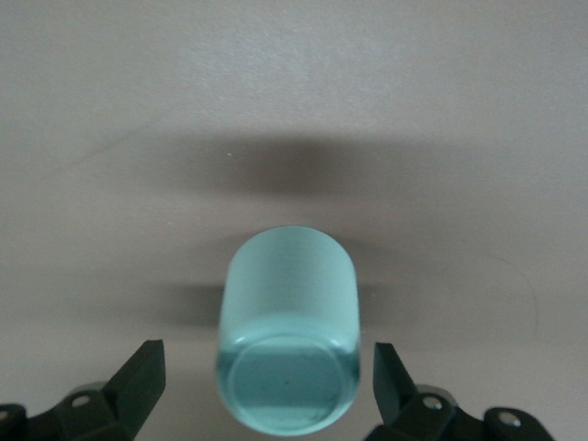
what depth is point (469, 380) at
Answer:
The depth of point (469, 380) is 9.0 inches.
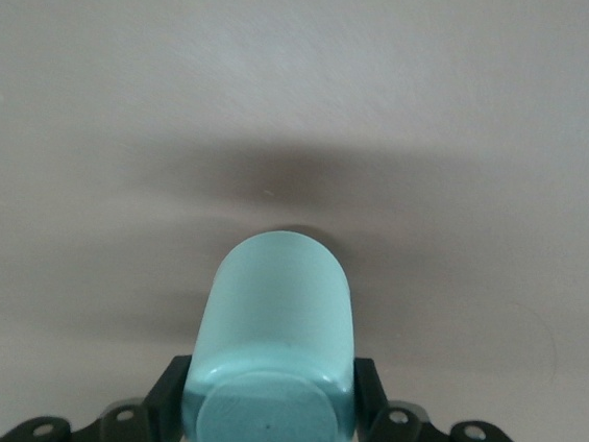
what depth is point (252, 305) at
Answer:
The depth of point (252, 305) is 5.6 inches.
